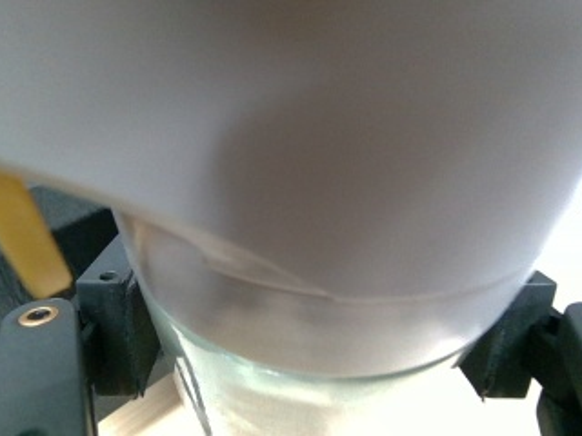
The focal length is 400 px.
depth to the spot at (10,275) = 22 cm
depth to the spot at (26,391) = 5 cm
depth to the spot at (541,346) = 7 cm
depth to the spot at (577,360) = 6 cm
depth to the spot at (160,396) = 33 cm
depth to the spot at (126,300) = 7 cm
